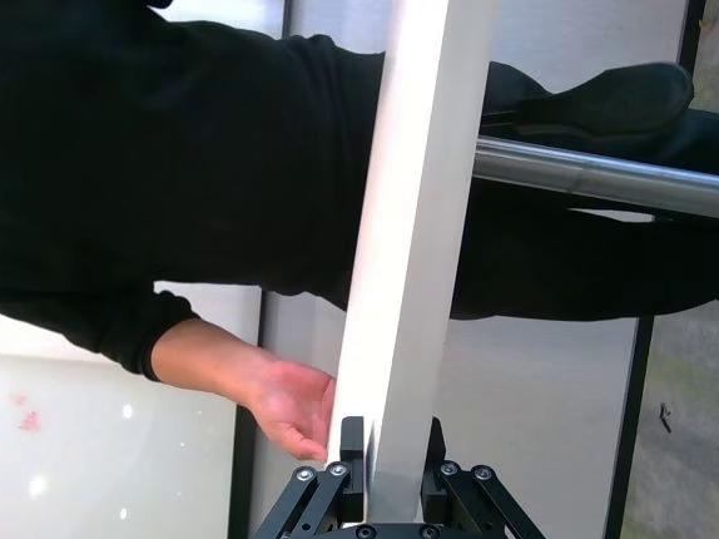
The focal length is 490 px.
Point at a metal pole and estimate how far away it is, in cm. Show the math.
Pixel: (641, 184)
Endpoints: (617, 201), (624, 160)
Span in pixels = √((624 - 617)² + (201 - 160)²) = 42 px
Actual span ≈ 2.7 cm
Depth = focal length · actual span / span in pixels = 490 · 2.7 / 42 = 31.5 cm
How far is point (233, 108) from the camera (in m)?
0.536
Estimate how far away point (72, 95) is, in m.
0.470
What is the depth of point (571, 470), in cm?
131.8
